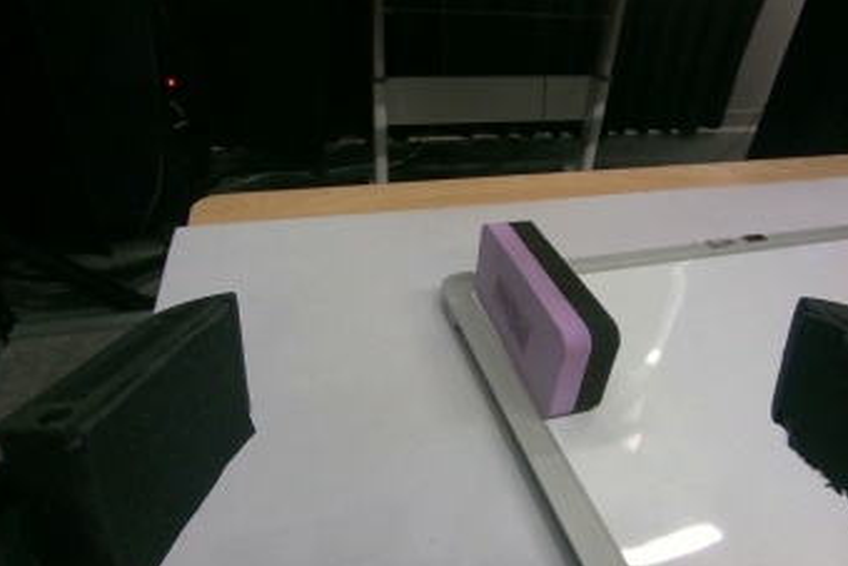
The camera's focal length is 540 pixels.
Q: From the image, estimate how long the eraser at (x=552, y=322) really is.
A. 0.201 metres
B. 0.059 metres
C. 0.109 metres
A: C
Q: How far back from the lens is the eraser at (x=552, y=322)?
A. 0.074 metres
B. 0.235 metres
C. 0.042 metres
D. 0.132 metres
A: B
